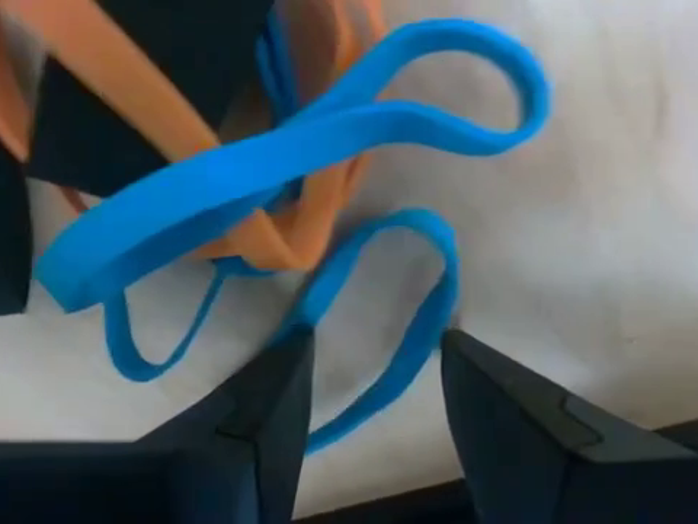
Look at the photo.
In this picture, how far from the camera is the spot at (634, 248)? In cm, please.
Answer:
~9.3 cm
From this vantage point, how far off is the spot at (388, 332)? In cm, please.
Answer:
~10.7 cm
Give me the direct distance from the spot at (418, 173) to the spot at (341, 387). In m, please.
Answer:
~0.059 m
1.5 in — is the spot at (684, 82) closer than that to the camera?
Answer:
no
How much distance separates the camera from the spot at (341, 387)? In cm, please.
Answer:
~11.7 cm
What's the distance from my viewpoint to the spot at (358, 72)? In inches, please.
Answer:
~2.5 in
